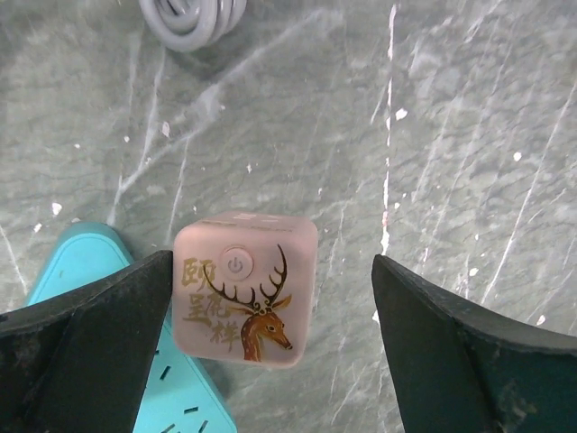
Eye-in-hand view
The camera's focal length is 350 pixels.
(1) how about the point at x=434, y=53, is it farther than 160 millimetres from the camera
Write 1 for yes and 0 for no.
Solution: 1
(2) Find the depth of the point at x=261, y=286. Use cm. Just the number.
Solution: 11.9
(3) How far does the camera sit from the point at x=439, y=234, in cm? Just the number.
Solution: 25.8
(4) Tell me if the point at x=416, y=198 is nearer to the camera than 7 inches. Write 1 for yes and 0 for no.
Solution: 0
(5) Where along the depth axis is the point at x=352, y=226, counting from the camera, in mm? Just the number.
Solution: 233
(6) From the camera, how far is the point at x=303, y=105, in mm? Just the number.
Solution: 205
